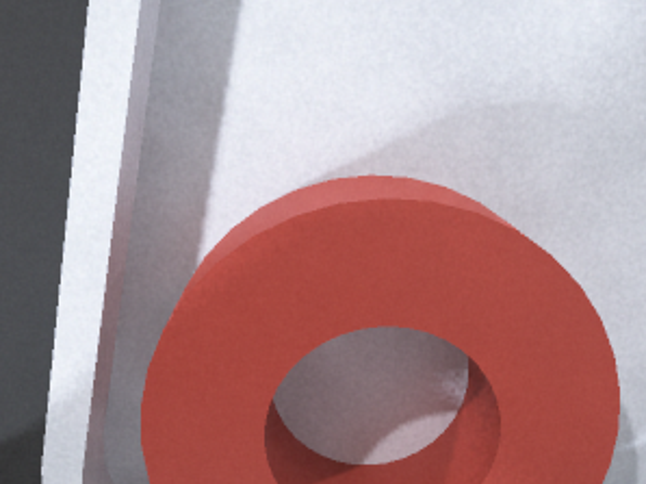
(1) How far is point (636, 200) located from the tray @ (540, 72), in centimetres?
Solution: 2.4cm
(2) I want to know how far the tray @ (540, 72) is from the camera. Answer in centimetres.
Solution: 10.0cm
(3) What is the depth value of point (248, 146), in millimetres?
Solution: 101mm
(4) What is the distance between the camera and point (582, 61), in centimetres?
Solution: 9.9cm
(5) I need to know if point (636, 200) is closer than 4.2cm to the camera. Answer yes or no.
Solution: no
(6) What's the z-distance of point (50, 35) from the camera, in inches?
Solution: 3.9in
